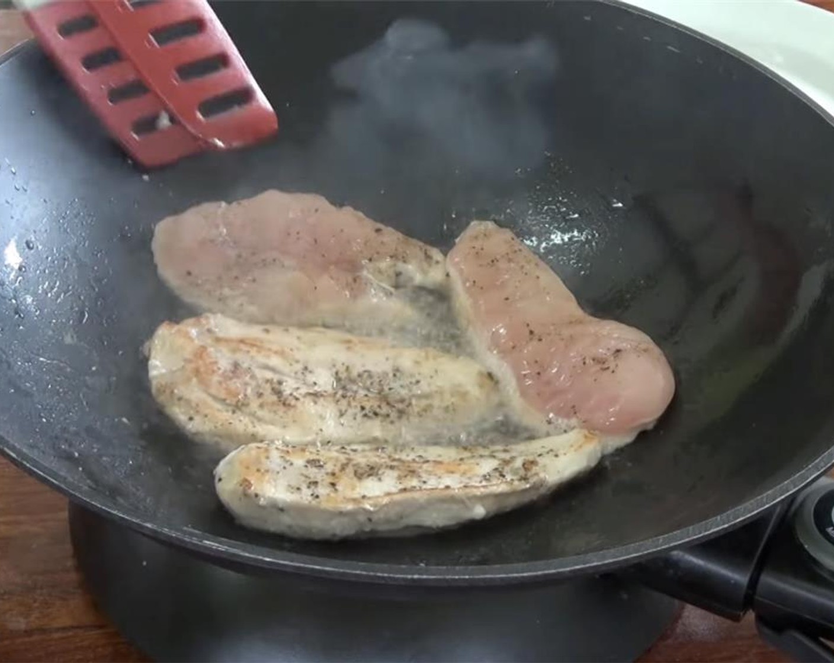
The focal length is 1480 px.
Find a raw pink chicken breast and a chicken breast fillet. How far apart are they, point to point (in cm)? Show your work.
Raw pink chicken breast: pixel (294, 263), depth ≈ 68.0 cm
Chicken breast fillet: pixel (391, 483), depth ≈ 55.8 cm
Difference in the image plane ≈ 10.0 cm
Depth difference = 68.0 - 55.8 = 12.2 cm
Total distance = √(difference in the image plane² + depth difference²) = √(10.0² + 12.2²) = 15.8 cm
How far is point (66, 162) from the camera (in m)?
0.651
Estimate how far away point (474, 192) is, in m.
0.730
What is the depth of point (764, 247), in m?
0.643
